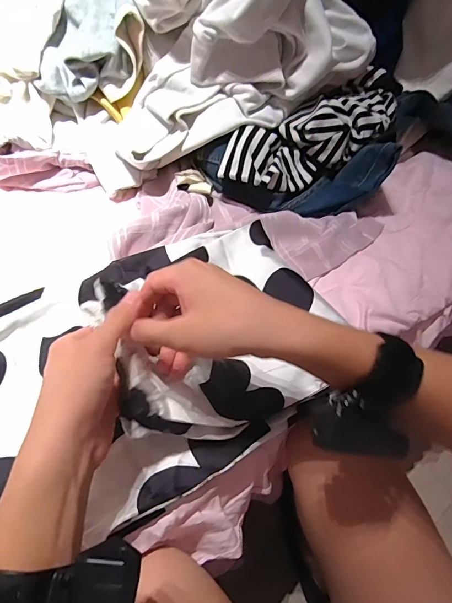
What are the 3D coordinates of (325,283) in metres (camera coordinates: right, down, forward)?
(0.137, -0.025, 0.527)

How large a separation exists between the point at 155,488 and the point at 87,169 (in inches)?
18.80

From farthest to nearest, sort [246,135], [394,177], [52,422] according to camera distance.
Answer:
[394,177] → [246,135] → [52,422]

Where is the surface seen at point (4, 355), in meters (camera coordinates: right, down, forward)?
(-0.235, 0.058, 0.404)

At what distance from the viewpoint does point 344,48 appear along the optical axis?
59.8 centimetres

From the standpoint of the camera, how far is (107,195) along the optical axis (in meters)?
0.592

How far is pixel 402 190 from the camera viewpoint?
67.2 cm

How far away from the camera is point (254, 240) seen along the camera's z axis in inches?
20.64

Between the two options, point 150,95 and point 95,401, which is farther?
point 150,95

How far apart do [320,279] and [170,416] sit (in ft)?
0.988

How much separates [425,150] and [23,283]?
752 millimetres

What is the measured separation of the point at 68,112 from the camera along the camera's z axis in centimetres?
63.1

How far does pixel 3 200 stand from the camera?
1.891ft

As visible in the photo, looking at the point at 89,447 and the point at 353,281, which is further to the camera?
the point at 353,281

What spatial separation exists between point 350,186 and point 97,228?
0.382m

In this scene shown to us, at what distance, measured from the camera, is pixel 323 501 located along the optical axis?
1.257 ft

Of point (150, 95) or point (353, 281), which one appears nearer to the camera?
point (353, 281)

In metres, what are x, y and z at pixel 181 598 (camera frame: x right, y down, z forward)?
(-0.036, 0.240, 0.308)

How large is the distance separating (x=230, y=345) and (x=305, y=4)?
564 mm

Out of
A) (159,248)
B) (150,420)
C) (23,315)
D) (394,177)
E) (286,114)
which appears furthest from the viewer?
(394,177)

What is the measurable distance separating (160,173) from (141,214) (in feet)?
0.311

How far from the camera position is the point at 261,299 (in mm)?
278

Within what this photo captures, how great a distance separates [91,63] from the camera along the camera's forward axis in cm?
57.0
